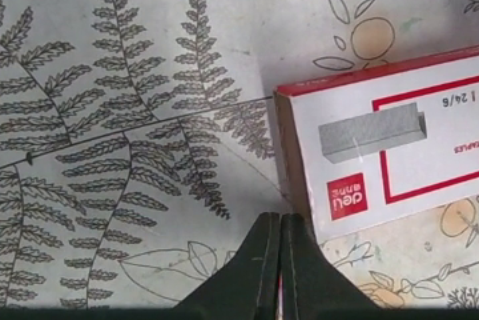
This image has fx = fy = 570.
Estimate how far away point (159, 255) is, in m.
0.144
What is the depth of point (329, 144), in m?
0.136
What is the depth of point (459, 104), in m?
0.146
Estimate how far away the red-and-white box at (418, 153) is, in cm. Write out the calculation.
Real size ≈ 3.8 cm
Edges: (400, 62), (430, 207)
Size in pixels = √((430 - 400)² + (207 - 62)²) = 148 px
Depth = focal length · real size / size in pixels = 570 · 3.8 / 148 = 14.6 cm
